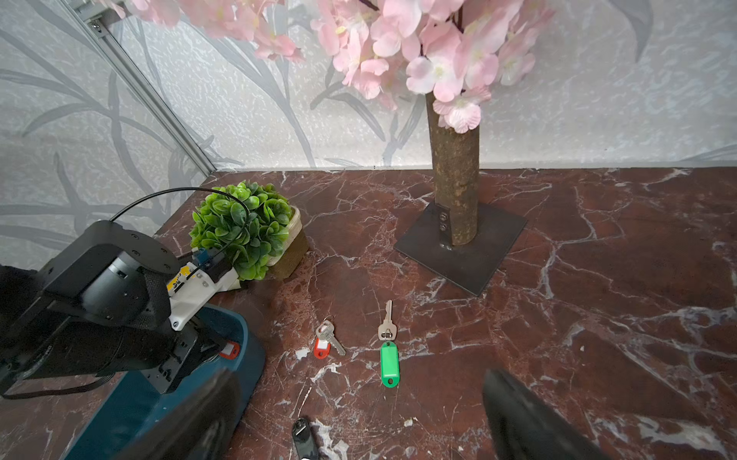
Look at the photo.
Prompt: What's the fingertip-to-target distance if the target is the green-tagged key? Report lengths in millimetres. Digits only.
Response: 245

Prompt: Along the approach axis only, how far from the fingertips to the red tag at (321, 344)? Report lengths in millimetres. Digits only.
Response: 189

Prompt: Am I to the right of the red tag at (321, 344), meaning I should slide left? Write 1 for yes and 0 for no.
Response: 1

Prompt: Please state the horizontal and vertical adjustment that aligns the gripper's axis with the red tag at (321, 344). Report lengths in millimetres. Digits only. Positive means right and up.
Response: [-56, -198]

